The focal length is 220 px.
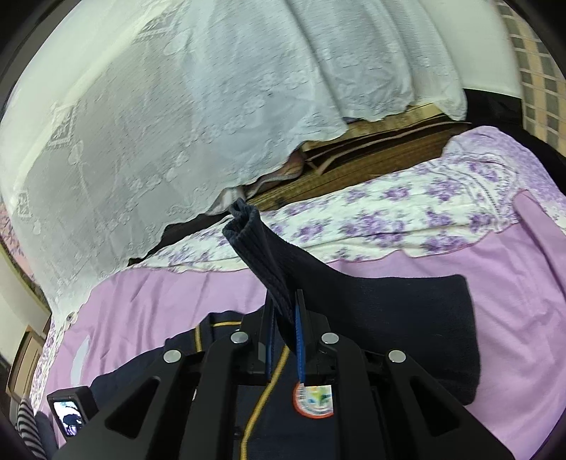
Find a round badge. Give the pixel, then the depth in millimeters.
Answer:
(313, 400), 170 millimeters

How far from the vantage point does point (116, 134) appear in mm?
412

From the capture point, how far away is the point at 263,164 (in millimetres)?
489

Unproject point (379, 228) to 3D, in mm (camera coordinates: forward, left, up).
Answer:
(288, -133, 18)

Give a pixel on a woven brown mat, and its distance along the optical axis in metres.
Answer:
(371, 156), 0.480 metres

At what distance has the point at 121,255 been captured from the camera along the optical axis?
61.7 centimetres

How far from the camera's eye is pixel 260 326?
8.7 centimetres

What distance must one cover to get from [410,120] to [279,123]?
33.7 cm

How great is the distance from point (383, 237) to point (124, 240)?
2.433ft

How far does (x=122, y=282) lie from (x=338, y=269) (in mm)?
585

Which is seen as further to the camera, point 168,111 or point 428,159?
point 428,159

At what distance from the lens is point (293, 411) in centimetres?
16.7

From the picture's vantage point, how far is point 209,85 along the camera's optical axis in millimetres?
377

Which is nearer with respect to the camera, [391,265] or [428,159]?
[391,265]

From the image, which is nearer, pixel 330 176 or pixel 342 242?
pixel 342 242

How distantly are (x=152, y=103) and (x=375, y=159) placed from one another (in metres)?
0.580

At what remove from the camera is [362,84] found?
0.372 m

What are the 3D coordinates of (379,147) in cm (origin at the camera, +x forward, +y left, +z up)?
(47.4, -23.6, 23.4)

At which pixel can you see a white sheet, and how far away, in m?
(389,216), 0.295 m

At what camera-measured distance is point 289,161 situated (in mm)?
514
